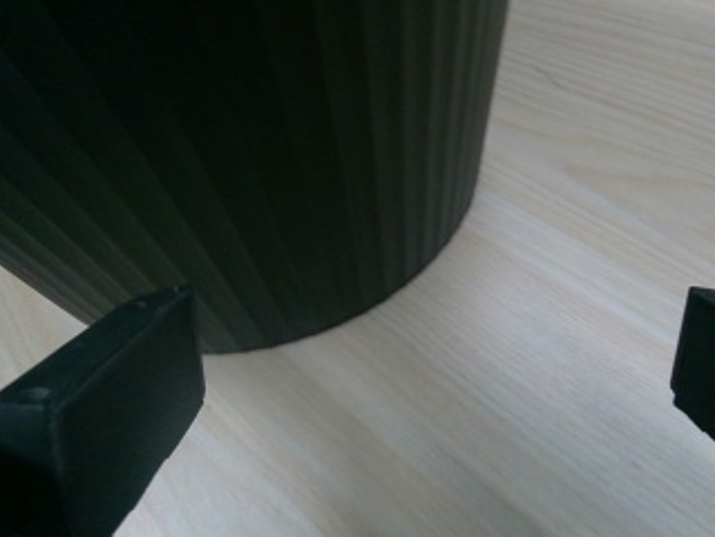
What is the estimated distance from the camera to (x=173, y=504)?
5.57 inches

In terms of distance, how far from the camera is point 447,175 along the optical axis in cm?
14.8

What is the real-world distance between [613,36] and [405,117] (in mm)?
209

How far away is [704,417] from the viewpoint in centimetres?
7.6

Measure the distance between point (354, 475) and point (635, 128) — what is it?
18.9 cm

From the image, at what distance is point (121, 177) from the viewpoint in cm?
9.7

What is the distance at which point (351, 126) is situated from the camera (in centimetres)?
10.6

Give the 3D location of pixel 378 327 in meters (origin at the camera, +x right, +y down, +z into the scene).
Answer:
(0.008, 0.020, 0.166)

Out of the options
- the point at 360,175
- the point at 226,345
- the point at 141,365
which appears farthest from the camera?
the point at 226,345

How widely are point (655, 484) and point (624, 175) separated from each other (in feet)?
0.40

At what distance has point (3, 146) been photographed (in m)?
0.09

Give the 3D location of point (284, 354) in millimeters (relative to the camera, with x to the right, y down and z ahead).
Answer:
(-24, 29, 165)

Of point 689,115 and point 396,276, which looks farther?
point 689,115

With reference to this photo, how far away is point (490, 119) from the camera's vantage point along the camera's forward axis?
225 mm

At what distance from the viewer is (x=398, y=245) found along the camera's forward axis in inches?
5.95

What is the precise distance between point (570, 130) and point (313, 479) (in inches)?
7.08

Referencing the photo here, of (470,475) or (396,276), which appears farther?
(396,276)
